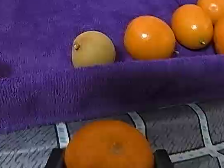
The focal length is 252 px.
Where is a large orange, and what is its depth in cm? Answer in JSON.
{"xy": [110, 162], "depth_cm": 9.8}
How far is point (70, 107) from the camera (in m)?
0.123
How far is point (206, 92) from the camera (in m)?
0.151
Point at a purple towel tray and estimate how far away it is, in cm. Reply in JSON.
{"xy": [39, 95], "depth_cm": 11.3}
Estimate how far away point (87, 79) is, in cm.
11.6
